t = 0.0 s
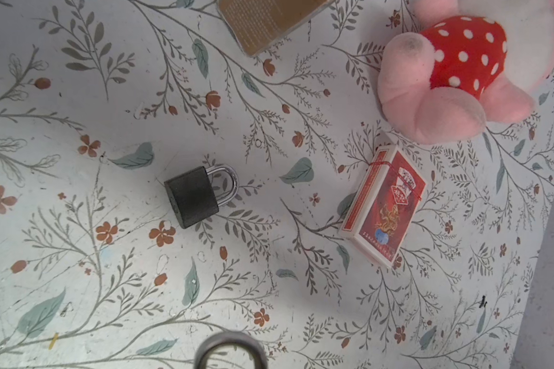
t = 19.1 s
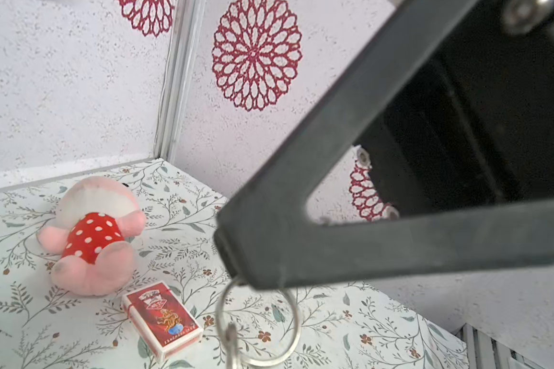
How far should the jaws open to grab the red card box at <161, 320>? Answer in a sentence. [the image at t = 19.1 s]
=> I'd say 59 mm.
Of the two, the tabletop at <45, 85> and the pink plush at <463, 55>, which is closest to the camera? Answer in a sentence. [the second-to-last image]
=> The tabletop is nearer the lens.
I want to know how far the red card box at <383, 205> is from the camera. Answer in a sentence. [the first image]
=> That's 284 mm.
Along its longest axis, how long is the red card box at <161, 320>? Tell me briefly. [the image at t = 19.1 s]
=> 89 mm end to end.
